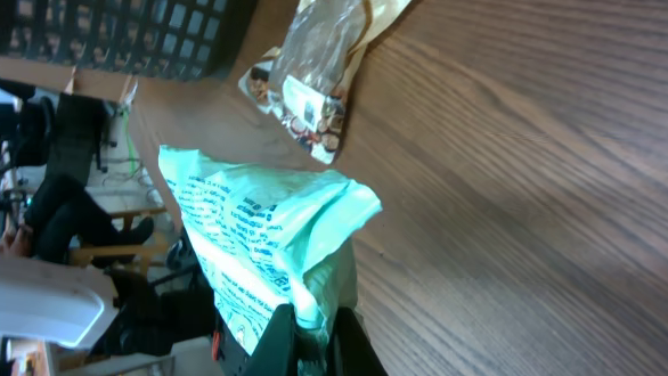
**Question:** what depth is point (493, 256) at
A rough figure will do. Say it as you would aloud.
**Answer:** twenty-seven centimetres

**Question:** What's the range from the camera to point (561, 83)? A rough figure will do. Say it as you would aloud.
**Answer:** twenty-four centimetres

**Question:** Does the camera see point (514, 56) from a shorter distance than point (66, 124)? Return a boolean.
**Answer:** true

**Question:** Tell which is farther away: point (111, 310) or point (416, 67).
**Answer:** point (111, 310)

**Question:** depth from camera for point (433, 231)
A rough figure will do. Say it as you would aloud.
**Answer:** thirty centimetres

